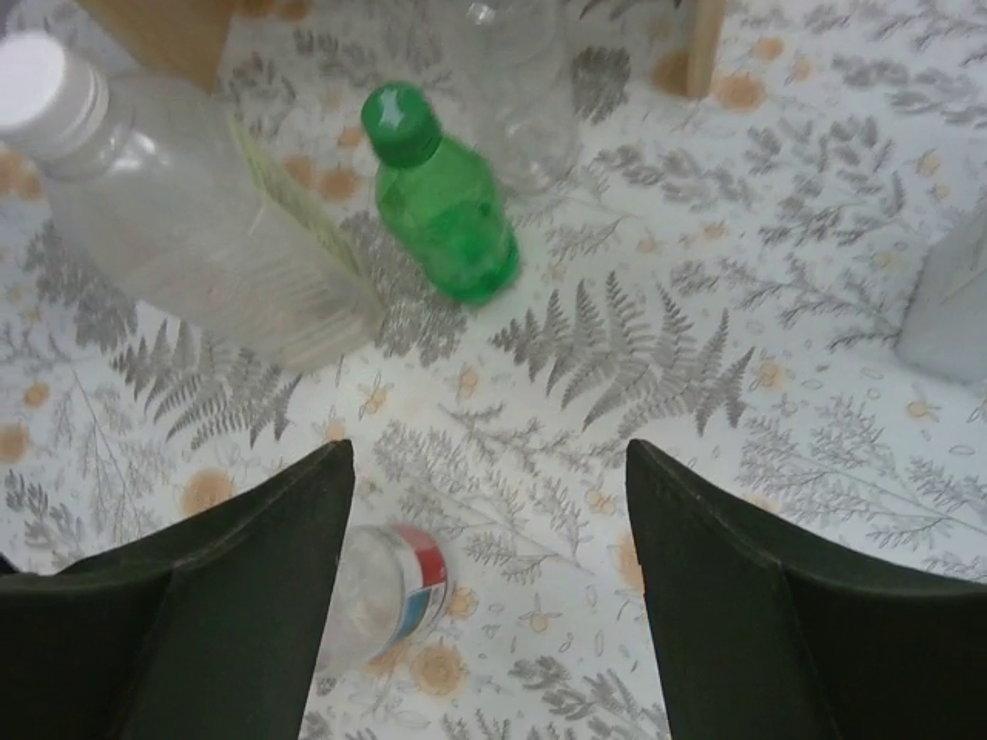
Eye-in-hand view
Would shoving the white cap @ (53, 91) rightward bring it closer to the middle of the picture? yes
After a 90-degree clockwise rotation of the image, is the white cap @ (53, 91) positioned below or above the green bottle @ (440, 204)? above
A shout from the camera bounces off each object. Which of the green bottle @ (440, 204) or the white cap @ (53, 91) sends its echo back slower? the green bottle
